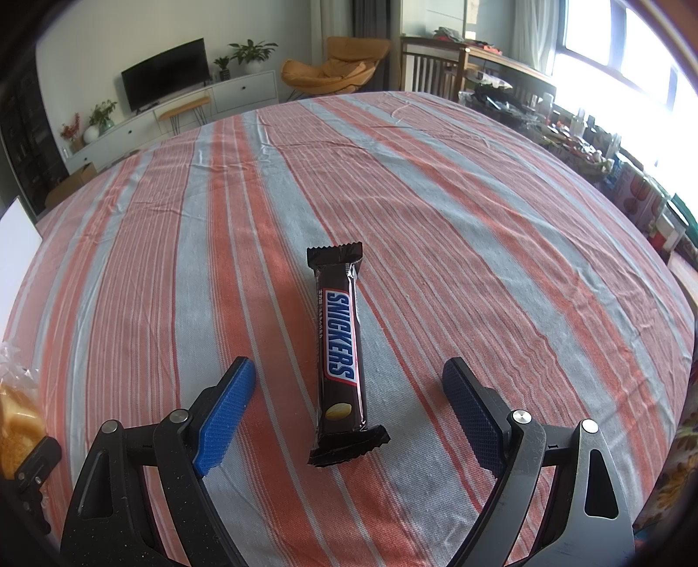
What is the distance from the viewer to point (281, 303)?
0.140 meters

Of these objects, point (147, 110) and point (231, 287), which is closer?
point (231, 287)

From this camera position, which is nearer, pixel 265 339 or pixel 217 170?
pixel 265 339

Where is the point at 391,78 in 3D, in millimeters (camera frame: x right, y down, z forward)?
(402, -1811, 1774)

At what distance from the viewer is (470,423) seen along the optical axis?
0.262 ft

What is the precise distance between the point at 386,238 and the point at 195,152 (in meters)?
0.300

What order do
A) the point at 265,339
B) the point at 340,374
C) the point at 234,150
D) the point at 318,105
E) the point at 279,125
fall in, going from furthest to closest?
1. the point at 318,105
2. the point at 279,125
3. the point at 234,150
4. the point at 265,339
5. the point at 340,374

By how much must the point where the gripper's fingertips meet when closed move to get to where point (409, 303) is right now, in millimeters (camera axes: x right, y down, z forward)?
(32, -29, 9)

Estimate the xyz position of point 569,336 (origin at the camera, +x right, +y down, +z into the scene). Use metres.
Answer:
(0.136, 0.029, 0.119)

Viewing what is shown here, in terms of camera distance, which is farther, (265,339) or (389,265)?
(389,265)

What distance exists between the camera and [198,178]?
239 millimetres

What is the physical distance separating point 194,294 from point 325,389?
0.103 meters

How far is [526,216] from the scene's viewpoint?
188 mm

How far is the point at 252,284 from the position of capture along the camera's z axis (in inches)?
5.85

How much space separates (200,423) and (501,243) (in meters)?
0.199

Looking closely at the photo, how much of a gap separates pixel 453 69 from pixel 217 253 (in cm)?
196.3

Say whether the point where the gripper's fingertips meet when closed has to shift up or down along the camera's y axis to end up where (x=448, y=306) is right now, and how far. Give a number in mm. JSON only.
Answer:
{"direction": "up", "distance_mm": 27}

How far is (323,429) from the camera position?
0.287ft

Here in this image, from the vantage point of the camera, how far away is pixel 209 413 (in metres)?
0.071

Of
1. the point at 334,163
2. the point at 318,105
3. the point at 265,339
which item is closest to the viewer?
the point at 265,339

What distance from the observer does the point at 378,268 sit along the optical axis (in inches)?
6.05

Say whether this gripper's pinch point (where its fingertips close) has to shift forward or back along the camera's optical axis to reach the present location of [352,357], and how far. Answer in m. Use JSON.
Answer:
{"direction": "back", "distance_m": 0.026}

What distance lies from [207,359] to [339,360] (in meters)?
0.070

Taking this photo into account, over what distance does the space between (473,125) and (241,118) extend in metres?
0.387

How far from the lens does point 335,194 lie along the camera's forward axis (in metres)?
0.201

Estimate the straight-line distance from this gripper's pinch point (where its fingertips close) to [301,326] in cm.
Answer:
2.9

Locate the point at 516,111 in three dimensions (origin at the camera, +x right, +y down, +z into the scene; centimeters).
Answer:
(48.2, -50.1, 51.7)
